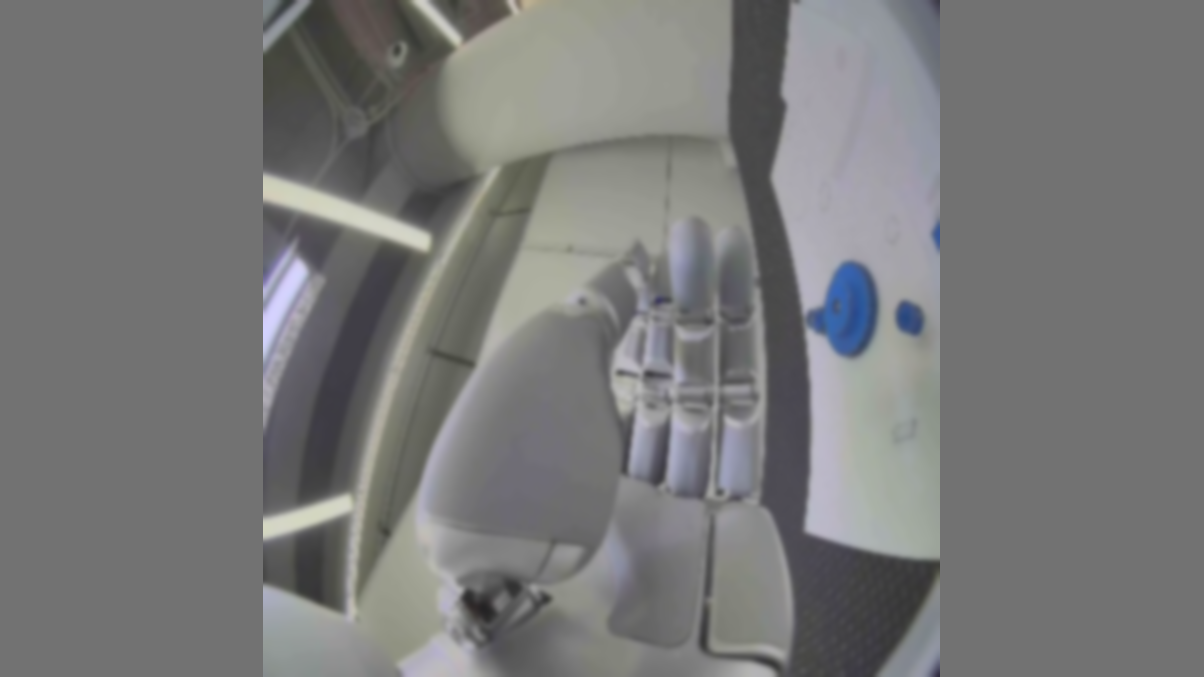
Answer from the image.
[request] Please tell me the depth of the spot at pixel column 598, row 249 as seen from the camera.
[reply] 116.4 cm
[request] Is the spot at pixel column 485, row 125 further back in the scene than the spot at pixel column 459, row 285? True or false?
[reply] false
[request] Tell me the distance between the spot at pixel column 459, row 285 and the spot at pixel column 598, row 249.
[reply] 117.2 cm
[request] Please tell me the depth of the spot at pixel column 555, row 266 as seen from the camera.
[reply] 119.1 cm
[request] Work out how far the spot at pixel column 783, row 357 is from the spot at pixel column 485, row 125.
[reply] 151.9 cm
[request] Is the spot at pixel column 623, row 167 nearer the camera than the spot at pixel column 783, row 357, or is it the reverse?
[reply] the spot at pixel column 783, row 357
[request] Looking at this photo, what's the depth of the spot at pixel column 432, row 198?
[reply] 141.5 cm
